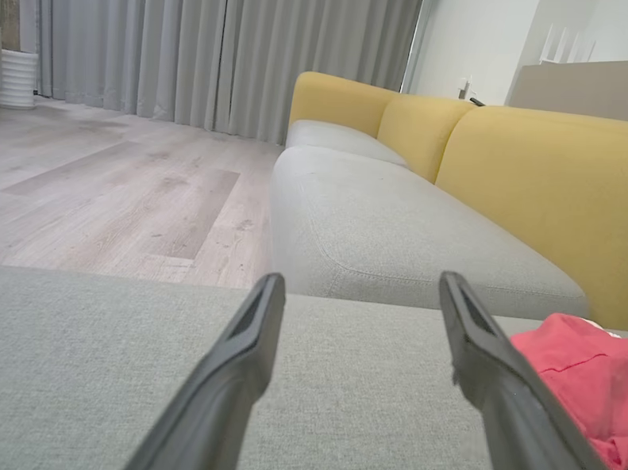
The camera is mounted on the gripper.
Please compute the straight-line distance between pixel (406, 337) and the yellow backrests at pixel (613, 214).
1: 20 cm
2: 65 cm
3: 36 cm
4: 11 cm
2
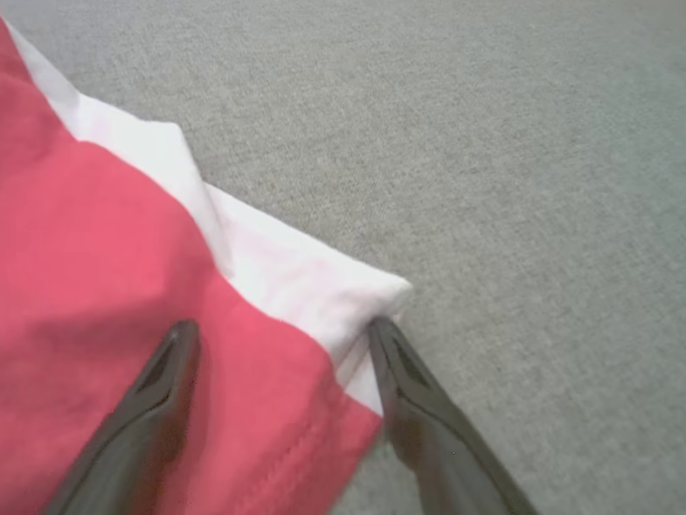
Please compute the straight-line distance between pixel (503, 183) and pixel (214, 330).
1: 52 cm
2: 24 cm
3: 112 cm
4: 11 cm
4
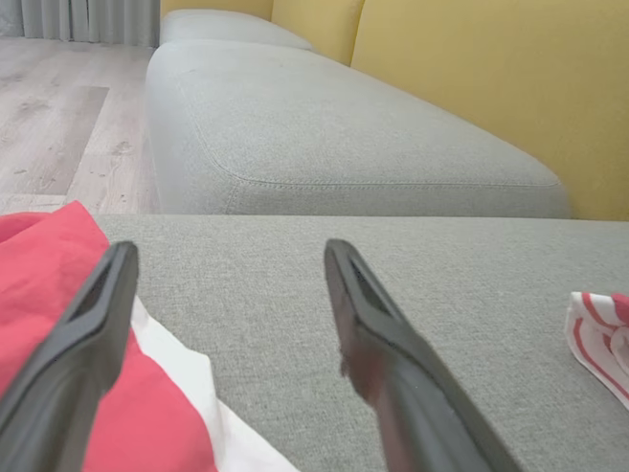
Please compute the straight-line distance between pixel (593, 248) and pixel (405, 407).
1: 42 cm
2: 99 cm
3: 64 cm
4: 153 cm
1
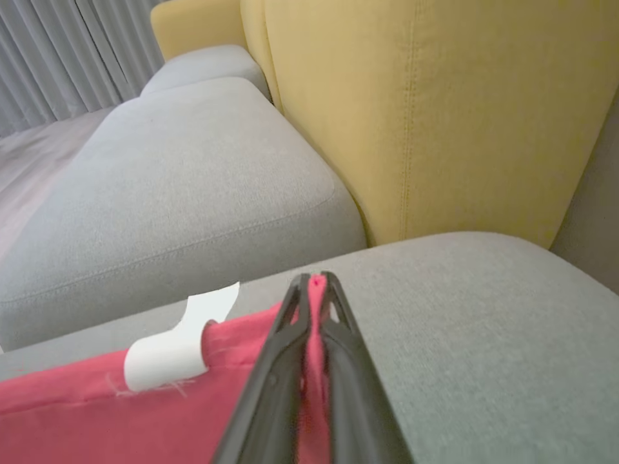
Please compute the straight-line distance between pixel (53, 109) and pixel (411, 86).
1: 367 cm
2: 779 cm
1
